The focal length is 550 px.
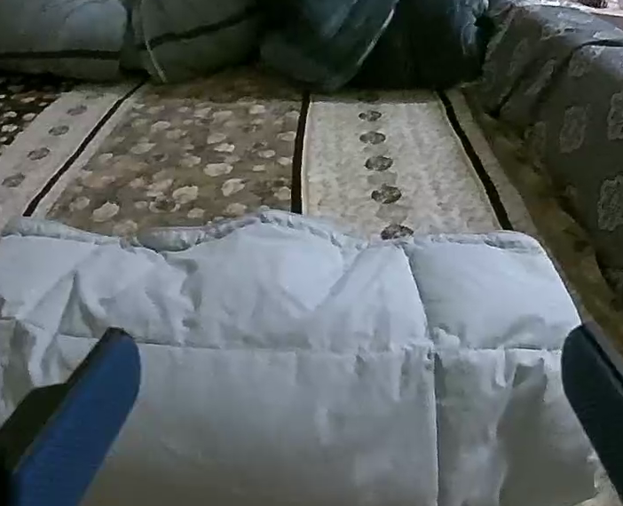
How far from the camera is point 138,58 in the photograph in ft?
3.988

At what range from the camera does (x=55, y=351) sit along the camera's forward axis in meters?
0.375

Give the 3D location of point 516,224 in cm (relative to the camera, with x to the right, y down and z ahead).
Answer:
(28.4, -3.5, 72.4)

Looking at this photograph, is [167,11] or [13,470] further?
[167,11]

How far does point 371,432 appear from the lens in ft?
1.149

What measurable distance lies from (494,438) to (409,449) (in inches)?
2.51

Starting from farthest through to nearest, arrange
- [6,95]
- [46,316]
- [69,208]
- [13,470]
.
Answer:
[6,95] > [69,208] > [46,316] > [13,470]

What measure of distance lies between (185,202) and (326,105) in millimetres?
455

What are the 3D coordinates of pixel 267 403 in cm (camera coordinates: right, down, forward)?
(-3.0, 10.0, 35.3)

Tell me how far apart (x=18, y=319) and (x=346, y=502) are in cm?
28.4

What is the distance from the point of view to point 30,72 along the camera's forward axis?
1.248m

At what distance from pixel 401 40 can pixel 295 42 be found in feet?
0.758

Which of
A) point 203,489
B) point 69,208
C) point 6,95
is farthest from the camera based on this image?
point 6,95

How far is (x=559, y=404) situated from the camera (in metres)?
0.350

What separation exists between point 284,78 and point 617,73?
0.790 metres

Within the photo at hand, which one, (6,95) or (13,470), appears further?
(6,95)

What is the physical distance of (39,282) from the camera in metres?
0.432

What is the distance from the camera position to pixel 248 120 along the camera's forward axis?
3.405 feet

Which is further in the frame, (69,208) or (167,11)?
(167,11)

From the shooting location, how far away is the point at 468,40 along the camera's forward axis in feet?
3.587

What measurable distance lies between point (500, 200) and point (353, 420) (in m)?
0.530

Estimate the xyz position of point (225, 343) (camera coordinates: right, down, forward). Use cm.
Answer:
(-6.0, 6.4, 37.8)

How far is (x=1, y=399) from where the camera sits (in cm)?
36.0
